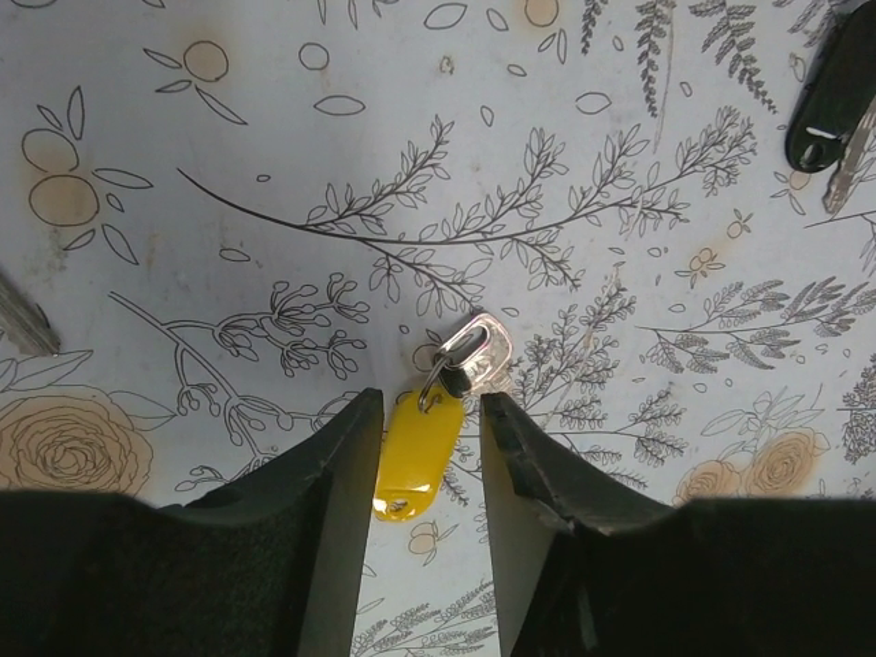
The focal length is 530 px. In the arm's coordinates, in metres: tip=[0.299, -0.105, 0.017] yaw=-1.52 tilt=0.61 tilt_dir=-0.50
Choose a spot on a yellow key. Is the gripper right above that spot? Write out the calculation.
Yellow key: pixel (414, 444)
Where the gripper would land: (421, 393)
Offset right in the image ≈ -0.003 m
Offset up in the image ≈ -0.016 m
Image right, in the arm's axes = (cos(yaw), sin(yaw)) = (cos(-1.52), sin(-1.52)) = (0.051, -0.999)
Image up, in the arm's axes = (-sin(yaw), cos(yaw)) = (0.999, 0.051)
Move = offset right × image right + offset up × image up = -0.003 × (0.051, -0.999) + (-0.016) × (0.999, 0.051) = (-0.016, 0.002) m
Goal = tip + move = (0.299, -0.105) + (-0.016, 0.002) = (0.283, -0.103) m
Distance to move = √((-0.016)² + 0.002²) = 0.016 m
Lined up (within 0.02 m)? 0.016 < 0.02, so yes
